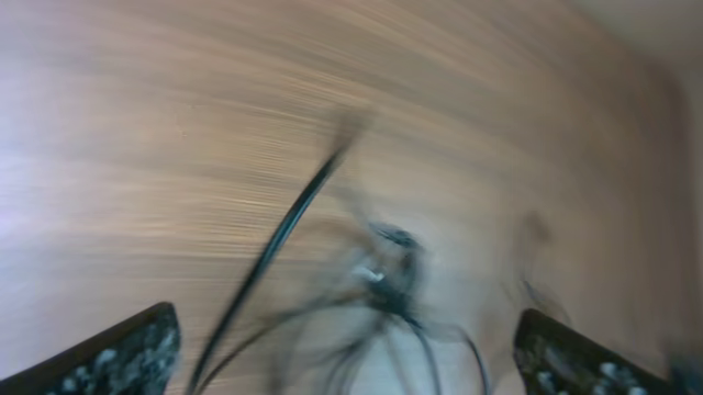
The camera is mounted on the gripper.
Q1. Of pixel (424, 270) and pixel (146, 104), is the latter farther from the camera?
A1. No.

Q2. which one is more distant pixel (391, 241) or pixel (21, 290)
A2. Pixel (391, 241).

Q3. Which is farther out, pixel (523, 264) or pixel (419, 87)?
A3. Pixel (523, 264).

Q4. Can you tell how far pixel (423, 150) is from the camera (mm)? No need to be exact.
A4. 332 mm.

Q5. Any idea how far pixel (21, 290) is from pixel (419, 87) (mm)? No need to be exact.
A5. 318 mm.

Q6. Work out how far pixel (391, 241) is from pixel (424, 270). (Unit: mm) No need to be exact.
A6. 46 mm.

Q7. What is the true 3D distance from pixel (146, 104) to pixel (523, 264) (mm)? No need to be exact.
A7. 389 mm.

